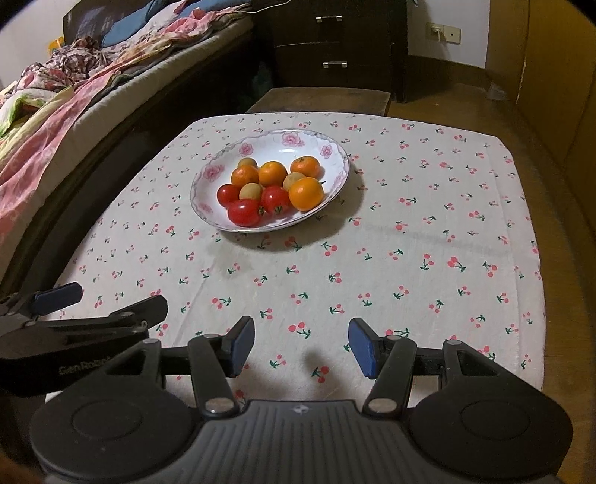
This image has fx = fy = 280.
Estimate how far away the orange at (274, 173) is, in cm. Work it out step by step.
Real size: about 3.3 cm
Edge pixels: (258, 174), (287, 173)
Size in the image = sqrt((287 - 258)^2 + (174 - 173)^2) = 29 px
Depth = focal length * real size / size in the image = 280 * 3.3 / 29 = 31.9 cm
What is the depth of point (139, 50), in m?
0.46
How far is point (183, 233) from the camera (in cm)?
31.3
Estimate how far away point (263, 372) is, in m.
0.21
